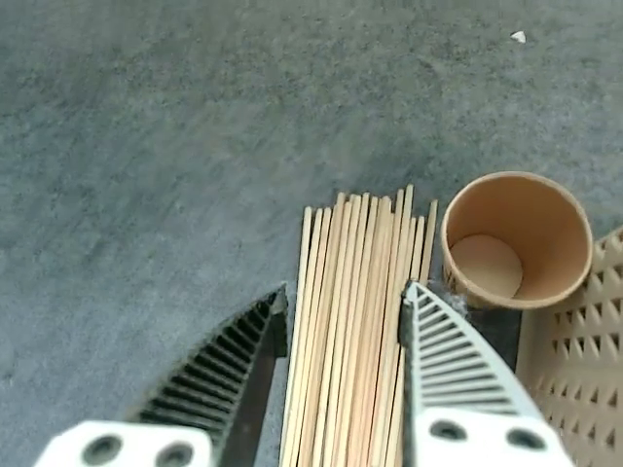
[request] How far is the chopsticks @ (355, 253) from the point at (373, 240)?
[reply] approximately 0.016 m
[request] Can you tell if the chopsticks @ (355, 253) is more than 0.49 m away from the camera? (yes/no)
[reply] no
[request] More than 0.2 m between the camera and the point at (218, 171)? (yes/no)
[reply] yes
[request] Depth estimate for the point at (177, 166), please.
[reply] approximately 0.357 m
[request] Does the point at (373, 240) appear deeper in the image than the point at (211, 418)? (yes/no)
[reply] yes
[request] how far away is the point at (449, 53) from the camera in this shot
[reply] approximately 0.364 m
